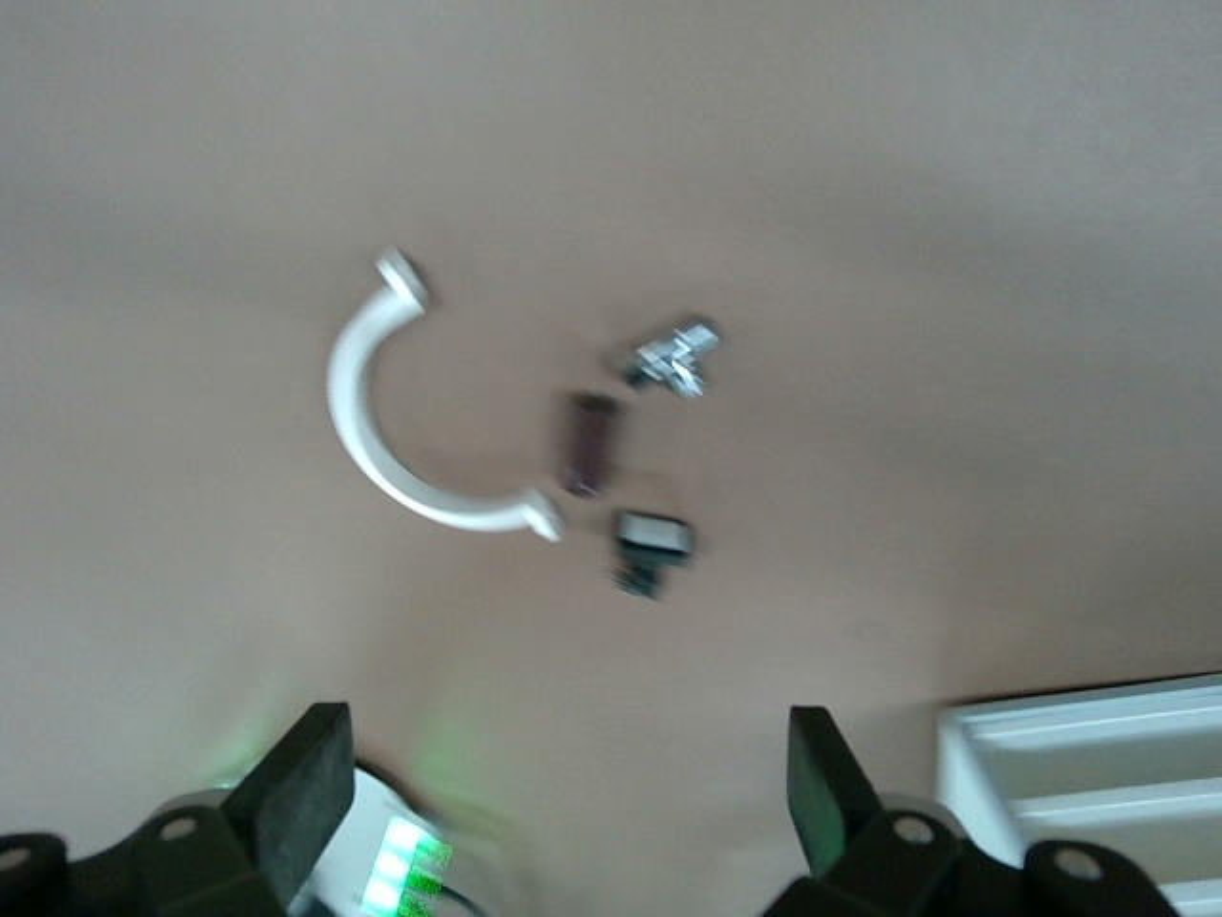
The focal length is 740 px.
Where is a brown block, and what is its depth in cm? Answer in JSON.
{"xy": [589, 440], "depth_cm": 46.4}
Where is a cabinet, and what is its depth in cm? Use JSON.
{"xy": [1091, 767], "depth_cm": 58.5}
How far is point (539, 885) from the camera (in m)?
0.72
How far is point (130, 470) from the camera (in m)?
0.51
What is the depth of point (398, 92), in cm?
39.0
